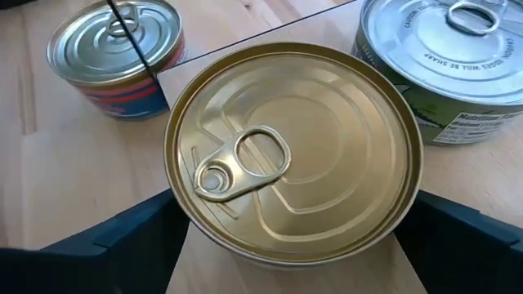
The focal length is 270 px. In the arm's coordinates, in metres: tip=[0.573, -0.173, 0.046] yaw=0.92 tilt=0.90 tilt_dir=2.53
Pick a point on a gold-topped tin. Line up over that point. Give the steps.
Gold-topped tin: at (294, 151)
Where the gripper would land: (291, 192)
Gap right in the picture ≈ 0.000 m
Gap up in the picture ≈ 0.003 m
Picture right, in the arm's axes = (cos(yaw), sin(yaw)) = (cos(0.92), sin(0.92)) = (0.606, 0.796)
Picture up, in the arm's axes = (-sin(yaw), cos(yaw)) = (-0.796, 0.606)
Move = gap right × picture right + gap up × picture up = 0.000 × (0.606, 0.796) + 0.003 × (-0.796, 0.606) = (-0.002, 0.002) m
New position = tip + move = (0.573, -0.173) + (-0.002, 0.002) = (0.571, -0.171) m
Length of the move = √((-0.002)² + 0.002²) = 0.003 m
Lined up before the move (within 0.02 m)? 0.003 < 0.02, so yes
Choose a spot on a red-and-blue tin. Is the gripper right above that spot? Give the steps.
Red-and-blue tin: at (114, 56)
Where the gripper would land: (291, 192)
Gap right in the picture ≈ -0.102 m
Gap up in the picture ≈ 0.088 m
Picture right, in the arm's axes = (cos(yaw), sin(yaw)) = (cos(0.92), sin(0.92)) = (0.606, 0.796)
Picture up, in the arm's axes = (-sin(yaw), cos(yaw)) = (-0.796, 0.606)
Move = gap right × picture right + gap up × picture up = -0.102 × (0.606, 0.796) + 0.088 × (-0.796, 0.606) = (-0.132, -0.028) m
New position = tip + move = (0.573, -0.173) + (-0.132, -0.028) = (0.441, -0.201) m
Length of the move = √((-0.132)² + (-0.028)²) = 0.135 m
Lined up (within 0.02 m)? 0.135 ≥ 0.02, so no
